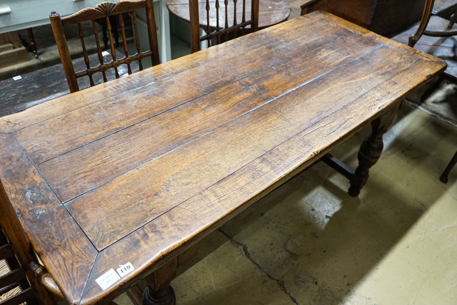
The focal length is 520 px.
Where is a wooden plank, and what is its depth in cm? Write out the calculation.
Position in the image: (224, 149)
Endpoints: (82, 226), (416, 58)
Size in the image = √((416 - 82)² + (226 - 58)²) = 374 px
True size ≈ 138.1 cm
Distance from the camera = focal length · true size / size in the image = 520 · 138.1 / 374 = 192.0 cm
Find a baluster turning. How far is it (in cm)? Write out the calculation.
Position in the image: (85, 56)
Endpoints: (78, 22), (92, 86)
Size in the image = √((92 - 78)² + (86 - 22)²) = 66 px
True size ≈ 28.6 cm
Distance from the camera = focal length · true size / size in the image = 520 · 28.6 / 66 = 225.3 cm
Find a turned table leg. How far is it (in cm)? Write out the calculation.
Position in the image: (370, 150)
Endpoints: (350, 195), (399, 103)
Size in the image = √((399 - 350)² + (195 - 103)²) = 104 px
True size ≈ 52.6 cm
Distance from the camera = focal length · true size / size in the image = 520 · 52.6 / 104 = 263.0 cm
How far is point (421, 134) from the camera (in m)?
3.334
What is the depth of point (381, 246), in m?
2.632
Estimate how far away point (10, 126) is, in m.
1.964
